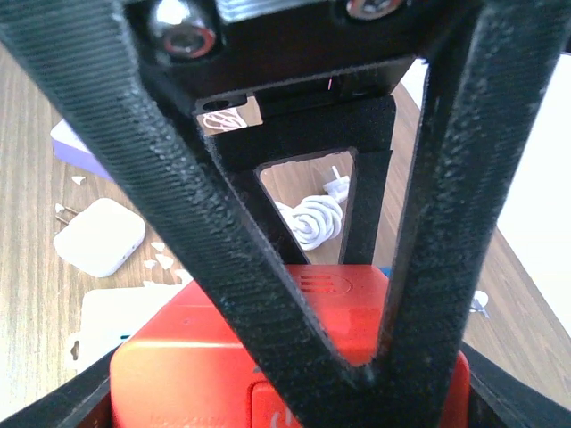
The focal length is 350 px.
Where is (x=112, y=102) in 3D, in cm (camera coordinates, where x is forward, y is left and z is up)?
(3.9, 1.9, 1.3)

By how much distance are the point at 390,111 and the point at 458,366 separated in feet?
0.28

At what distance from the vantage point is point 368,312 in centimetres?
6.9

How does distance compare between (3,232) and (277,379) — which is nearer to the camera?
(277,379)

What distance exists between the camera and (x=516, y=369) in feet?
1.34

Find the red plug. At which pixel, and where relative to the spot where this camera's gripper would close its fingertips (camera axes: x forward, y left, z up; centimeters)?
(196, 357), offset (-3.8, 1.5, 1.0)

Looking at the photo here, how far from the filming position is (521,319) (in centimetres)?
45.7

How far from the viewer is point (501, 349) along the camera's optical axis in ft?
1.37

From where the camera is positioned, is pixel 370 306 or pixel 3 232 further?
pixel 3 232

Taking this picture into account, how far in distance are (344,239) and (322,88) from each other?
5.1cm

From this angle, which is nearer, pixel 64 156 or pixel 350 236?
pixel 350 236

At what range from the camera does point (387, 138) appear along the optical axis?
0.385 feet

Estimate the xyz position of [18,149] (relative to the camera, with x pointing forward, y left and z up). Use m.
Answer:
(0.341, 0.265, 0.065)

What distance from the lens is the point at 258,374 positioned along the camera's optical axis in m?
0.06

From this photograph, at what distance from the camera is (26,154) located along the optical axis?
341mm

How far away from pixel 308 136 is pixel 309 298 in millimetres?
60

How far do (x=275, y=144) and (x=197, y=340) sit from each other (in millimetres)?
77

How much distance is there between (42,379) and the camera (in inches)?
9.96
